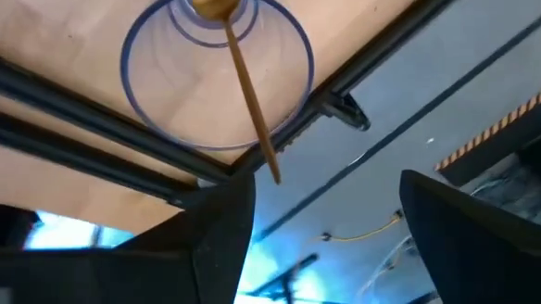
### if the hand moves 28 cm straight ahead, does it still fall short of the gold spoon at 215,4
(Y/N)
N

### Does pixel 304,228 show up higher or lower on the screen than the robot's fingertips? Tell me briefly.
Pixel 304,228 is lower in the 2D image.

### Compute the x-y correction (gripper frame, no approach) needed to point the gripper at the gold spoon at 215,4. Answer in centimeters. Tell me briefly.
It's 7.0 cm to the left and 6.9 cm up.

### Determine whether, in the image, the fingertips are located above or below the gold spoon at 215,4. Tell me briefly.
The fingertips appear below the gold spoon at 215,4 in the image.

